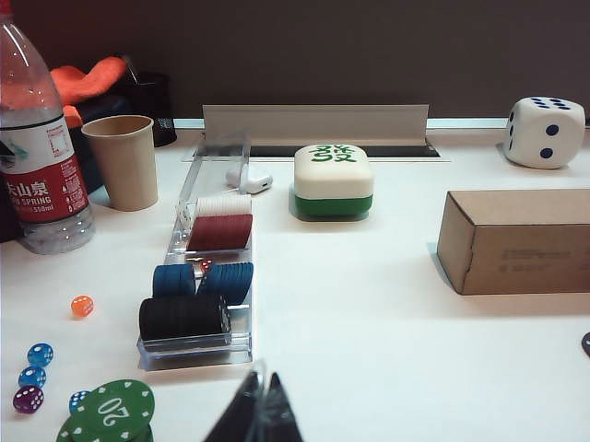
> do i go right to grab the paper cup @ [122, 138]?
No
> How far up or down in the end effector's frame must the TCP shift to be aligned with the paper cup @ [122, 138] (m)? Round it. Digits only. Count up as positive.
-0.06
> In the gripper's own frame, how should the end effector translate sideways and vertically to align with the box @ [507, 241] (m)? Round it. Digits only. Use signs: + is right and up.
(0.17, -0.09)
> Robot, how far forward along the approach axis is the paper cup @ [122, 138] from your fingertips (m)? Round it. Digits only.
0.36
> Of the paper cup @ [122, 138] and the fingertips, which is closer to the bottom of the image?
The fingertips
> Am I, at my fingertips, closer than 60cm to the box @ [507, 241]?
Yes
